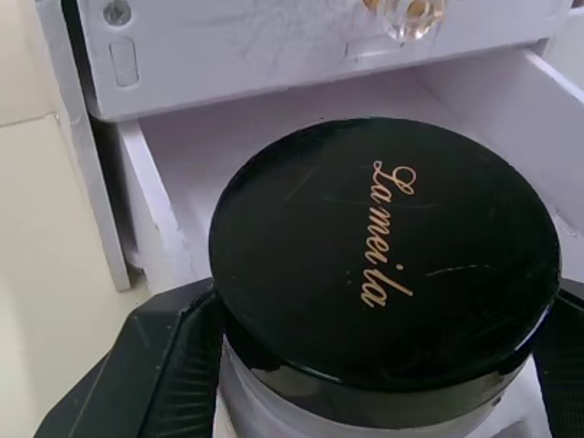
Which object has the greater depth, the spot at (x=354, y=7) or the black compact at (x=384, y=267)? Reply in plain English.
Looks like the spot at (x=354, y=7).
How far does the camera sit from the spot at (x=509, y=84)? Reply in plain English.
Depth: 19.6cm.
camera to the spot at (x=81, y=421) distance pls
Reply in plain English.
Looks like 6.1cm.
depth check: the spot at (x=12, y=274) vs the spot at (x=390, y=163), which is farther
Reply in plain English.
the spot at (x=12, y=274)
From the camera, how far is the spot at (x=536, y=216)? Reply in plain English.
About 8.3cm from the camera.
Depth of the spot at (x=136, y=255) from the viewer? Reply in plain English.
Somewhere near 17.3cm.
